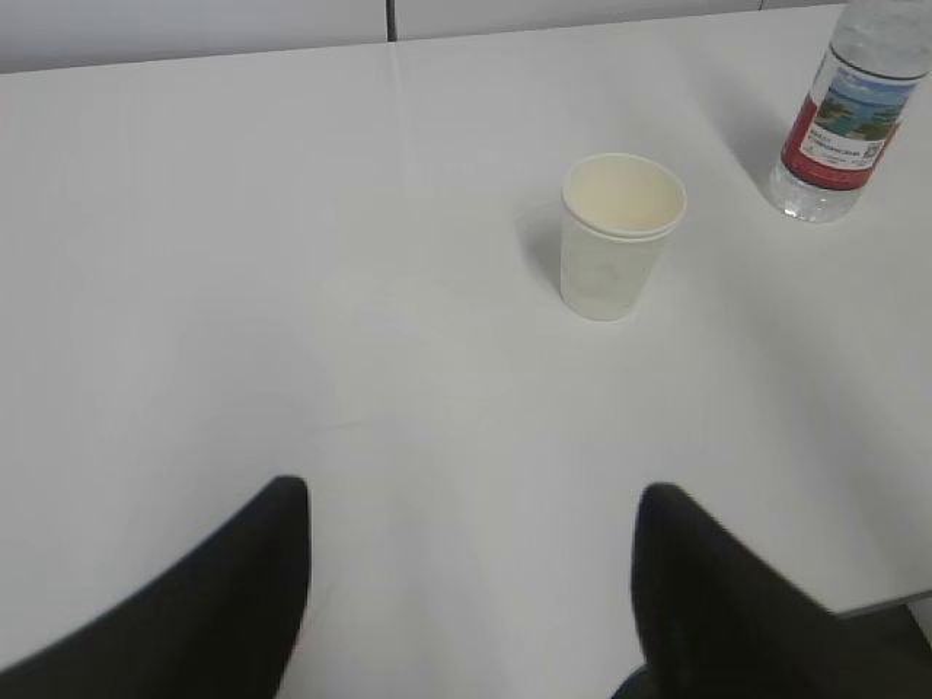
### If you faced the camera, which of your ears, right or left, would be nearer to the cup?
Left.

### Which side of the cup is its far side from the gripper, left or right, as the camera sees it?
Right.

